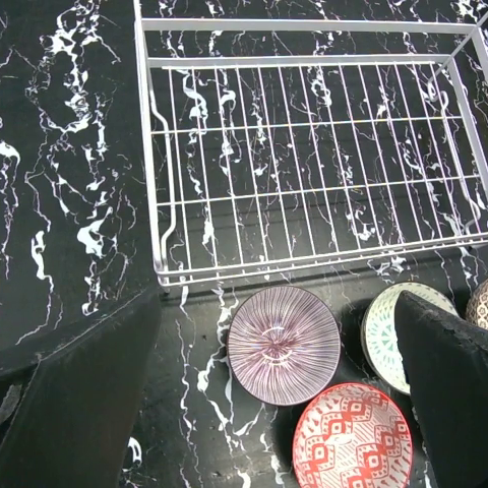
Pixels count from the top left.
Prompt: Which side of the image centre has room free of the bowl seen at x=352, y=442, left or right?
Response: Left

Prompt: Suppose a fan blew on the bowl seen at x=352, y=442 from the side that faces away from the centre of the picture. Which way would it get pushed, right or left?
Response: Left

